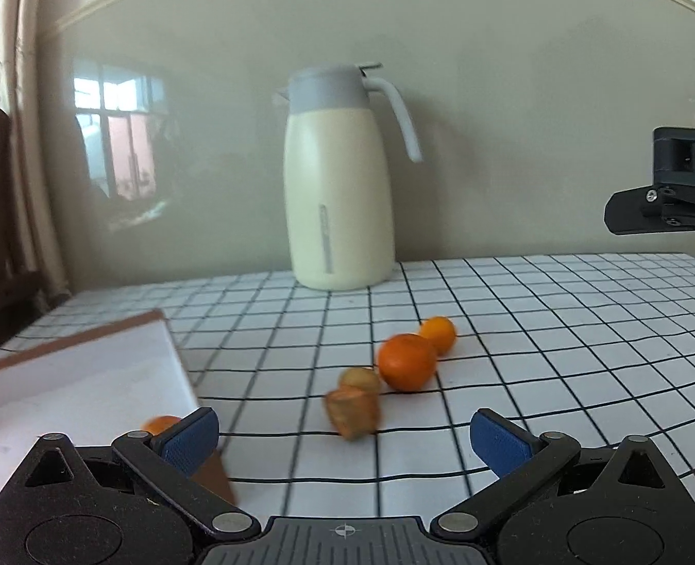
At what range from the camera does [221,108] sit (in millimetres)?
533

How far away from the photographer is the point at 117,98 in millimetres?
524

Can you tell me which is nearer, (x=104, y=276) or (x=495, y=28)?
(x=495, y=28)

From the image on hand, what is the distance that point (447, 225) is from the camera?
57.2cm

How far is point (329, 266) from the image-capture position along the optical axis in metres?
0.45

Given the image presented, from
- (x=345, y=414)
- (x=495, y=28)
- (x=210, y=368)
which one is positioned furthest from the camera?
(x=495, y=28)

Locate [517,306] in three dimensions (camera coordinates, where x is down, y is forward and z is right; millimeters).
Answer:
(23, 377, 179)

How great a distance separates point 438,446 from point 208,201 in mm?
514

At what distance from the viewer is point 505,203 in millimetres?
557

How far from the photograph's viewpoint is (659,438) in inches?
6.60

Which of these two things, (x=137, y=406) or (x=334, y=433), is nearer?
(x=334, y=433)

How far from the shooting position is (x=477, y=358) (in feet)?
0.96

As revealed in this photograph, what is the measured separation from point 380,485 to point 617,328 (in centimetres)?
28.6

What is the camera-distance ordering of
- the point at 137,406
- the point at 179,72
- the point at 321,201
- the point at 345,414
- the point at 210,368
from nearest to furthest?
1. the point at 345,414
2. the point at 137,406
3. the point at 210,368
4. the point at 321,201
5. the point at 179,72

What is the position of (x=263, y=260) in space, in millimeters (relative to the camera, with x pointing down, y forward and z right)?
(-36, 600, -132)

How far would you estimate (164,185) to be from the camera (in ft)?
1.87

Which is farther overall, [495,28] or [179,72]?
[179,72]

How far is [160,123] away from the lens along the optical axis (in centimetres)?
54.0

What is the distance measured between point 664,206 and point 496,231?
478mm

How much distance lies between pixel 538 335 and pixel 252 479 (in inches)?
10.49

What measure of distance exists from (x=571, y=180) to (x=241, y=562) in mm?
659

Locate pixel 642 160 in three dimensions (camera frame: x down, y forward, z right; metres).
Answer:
(-0.234, 0.516, 0.526)

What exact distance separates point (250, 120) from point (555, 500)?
0.59 metres
